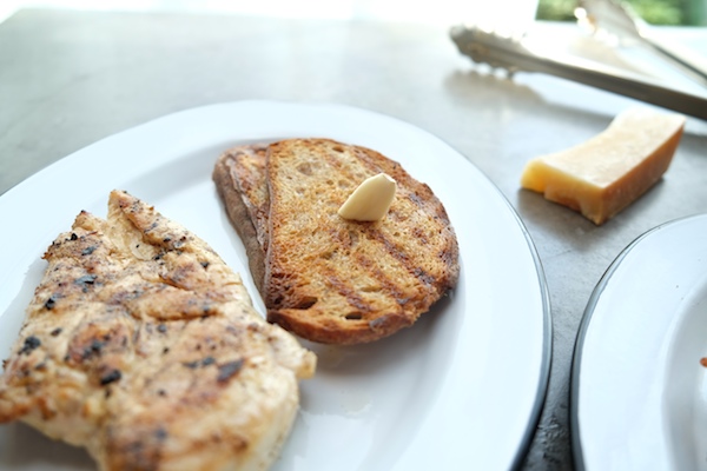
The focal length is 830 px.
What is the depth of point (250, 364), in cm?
30.7
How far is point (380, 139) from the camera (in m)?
0.48
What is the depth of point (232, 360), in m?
0.31
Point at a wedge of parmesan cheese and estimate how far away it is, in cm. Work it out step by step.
Pixel: (608, 165)
Edges: (523, 187), (684, 126)
Apparent span = √((684 − 523)² + (187 − 126)²) = 172 px
Real span ≈ 9.5 cm
Distance = focal length × real span ÷ apparent span = 830 × 9.5 ÷ 172 = 45.8 cm
